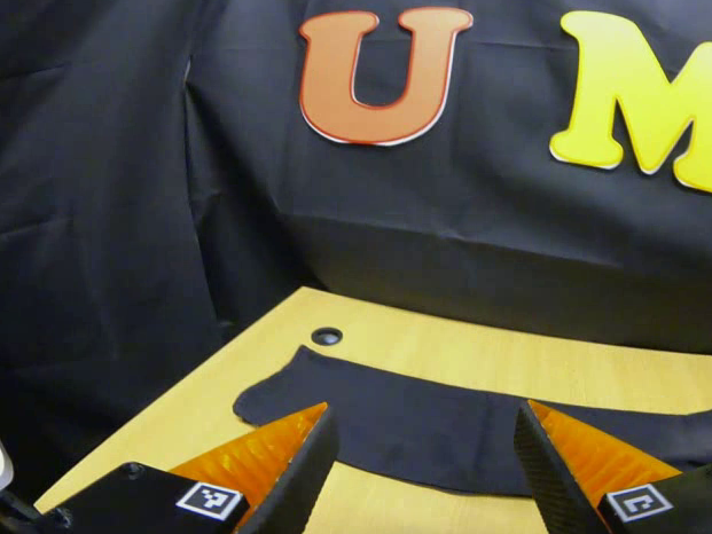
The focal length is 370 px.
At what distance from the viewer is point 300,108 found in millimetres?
624

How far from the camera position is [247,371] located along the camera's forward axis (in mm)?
543

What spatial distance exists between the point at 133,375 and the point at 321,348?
53.8 cm

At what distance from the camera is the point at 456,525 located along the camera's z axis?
0.280 metres

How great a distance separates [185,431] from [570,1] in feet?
2.946

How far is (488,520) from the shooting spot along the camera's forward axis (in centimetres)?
27.9

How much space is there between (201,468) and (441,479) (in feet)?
1.141

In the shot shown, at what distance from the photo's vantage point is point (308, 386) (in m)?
0.505

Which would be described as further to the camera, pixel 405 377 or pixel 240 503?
pixel 405 377

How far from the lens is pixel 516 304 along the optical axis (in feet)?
1.969

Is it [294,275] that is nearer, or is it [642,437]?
[642,437]

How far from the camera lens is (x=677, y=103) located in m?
0.329

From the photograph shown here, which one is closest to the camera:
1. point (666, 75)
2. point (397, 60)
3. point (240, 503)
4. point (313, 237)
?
point (240, 503)

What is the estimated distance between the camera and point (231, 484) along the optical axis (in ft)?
0.283

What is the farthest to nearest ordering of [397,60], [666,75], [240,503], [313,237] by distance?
[313,237] → [397,60] → [666,75] → [240,503]

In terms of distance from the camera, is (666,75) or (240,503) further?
(666,75)

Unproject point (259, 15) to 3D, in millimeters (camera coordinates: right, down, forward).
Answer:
(-235, -566, 562)

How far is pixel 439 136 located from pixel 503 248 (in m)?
0.230

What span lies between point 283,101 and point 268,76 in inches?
2.82

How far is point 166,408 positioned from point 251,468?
46.3cm

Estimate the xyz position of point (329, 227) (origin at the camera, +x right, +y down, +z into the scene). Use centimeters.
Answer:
(-5.1, -8.3, 68.2)

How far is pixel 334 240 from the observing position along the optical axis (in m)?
0.692

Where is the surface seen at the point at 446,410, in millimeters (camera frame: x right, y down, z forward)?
(116, 226, 458)
